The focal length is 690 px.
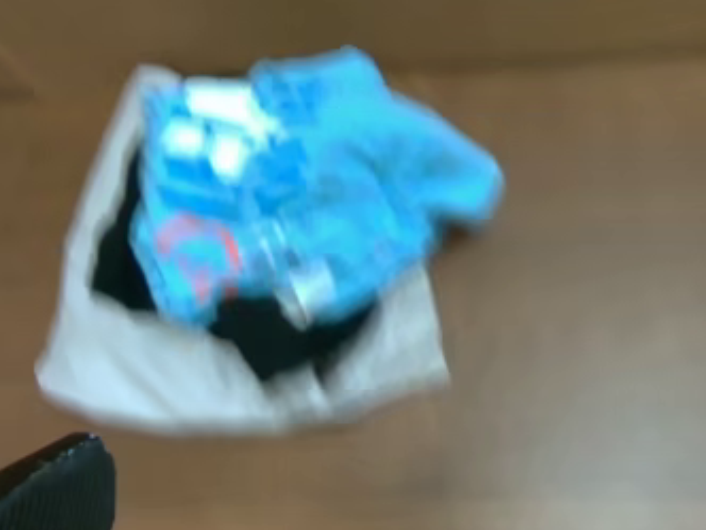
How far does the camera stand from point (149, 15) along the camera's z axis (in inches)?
23.08

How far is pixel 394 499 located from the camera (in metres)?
0.491

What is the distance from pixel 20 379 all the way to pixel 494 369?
1.222 feet

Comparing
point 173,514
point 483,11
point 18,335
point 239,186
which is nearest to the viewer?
point 239,186

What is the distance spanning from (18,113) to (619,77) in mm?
570

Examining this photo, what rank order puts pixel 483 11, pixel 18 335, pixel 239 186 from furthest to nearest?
pixel 18 335 > pixel 483 11 > pixel 239 186

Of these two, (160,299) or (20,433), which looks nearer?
(160,299)

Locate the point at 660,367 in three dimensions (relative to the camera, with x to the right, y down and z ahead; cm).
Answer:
(22.7, 7.6, 48.8)

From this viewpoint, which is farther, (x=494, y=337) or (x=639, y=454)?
(x=494, y=337)

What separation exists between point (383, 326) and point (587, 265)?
0.554 feet

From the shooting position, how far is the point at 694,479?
0.455 meters

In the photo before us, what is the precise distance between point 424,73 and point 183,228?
0.279 meters

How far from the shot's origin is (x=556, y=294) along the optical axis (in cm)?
52.5

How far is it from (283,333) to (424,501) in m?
0.156

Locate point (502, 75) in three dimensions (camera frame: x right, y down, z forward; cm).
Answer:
(13.8, -17.4, 61.5)

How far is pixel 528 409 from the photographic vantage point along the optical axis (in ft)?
1.625

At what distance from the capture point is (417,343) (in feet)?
1.658

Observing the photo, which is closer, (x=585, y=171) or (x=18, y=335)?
(x=585, y=171)

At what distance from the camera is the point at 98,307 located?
0.538 m

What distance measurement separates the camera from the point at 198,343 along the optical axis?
1.703ft

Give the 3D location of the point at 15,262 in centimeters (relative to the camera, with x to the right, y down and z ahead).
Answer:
(-28.4, -0.3, 63.2)

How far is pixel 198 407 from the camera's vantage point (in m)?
0.499

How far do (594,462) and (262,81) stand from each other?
0.351 m
